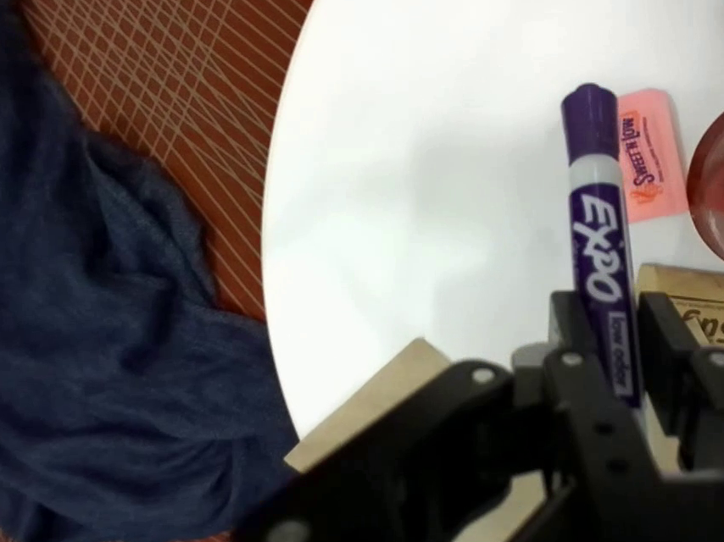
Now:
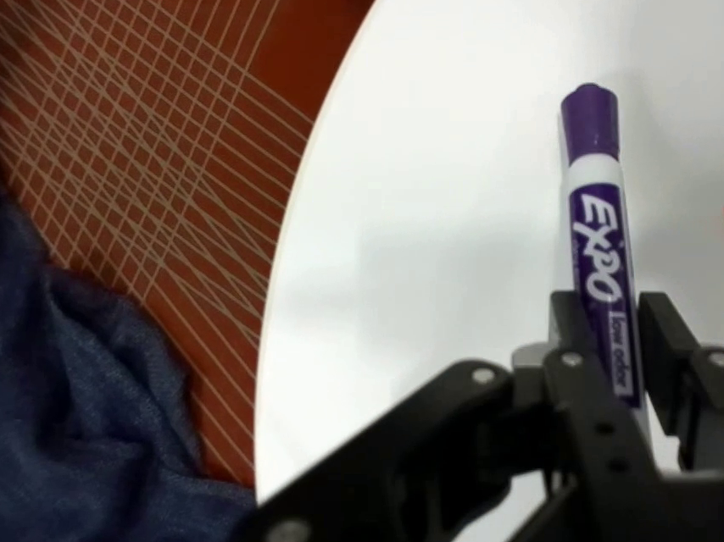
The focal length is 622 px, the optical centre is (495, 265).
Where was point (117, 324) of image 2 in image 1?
[143, 181]
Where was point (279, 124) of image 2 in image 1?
[277, 12]
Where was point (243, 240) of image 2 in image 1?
[247, 114]
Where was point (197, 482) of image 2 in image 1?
[214, 312]
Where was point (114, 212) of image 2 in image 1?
[136, 84]
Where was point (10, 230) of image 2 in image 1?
[47, 95]
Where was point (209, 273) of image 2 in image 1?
[219, 142]
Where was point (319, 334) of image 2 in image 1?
[308, 182]
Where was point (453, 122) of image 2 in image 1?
[403, 34]
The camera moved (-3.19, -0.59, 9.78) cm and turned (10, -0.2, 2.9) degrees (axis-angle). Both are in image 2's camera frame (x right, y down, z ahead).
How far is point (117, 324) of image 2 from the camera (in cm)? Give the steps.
In image 1: (143, 181)
Lens distortion: small
With the camera's turn undone = (143, 181) rotated by (-10, 0.2, -2.9) degrees = (147, 308)
Disparity in x = 147 - 117 = 30 px
Pixels from centre = 147 - 495 = -348 px
Depth = (focal length · move right - pixels from centre · move ahead) / disparity = (622 · (-3.19) - (-348) · 9.78) / 30 = (-1984.18 - (-3403.44)) / 30 = 1419.26 / 30 = 47.3 cm
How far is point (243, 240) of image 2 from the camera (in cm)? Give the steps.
In image 1: (247, 114)
Lens distortion: small
With the camera's turn undone = (247, 114) rotated by (-10, 0.2, -2.9) degrees = (251, 238)
Disparity in x = 251 - 243 = 8 px, too small to triangulate
Depth by eye ≈ 49.2 cm
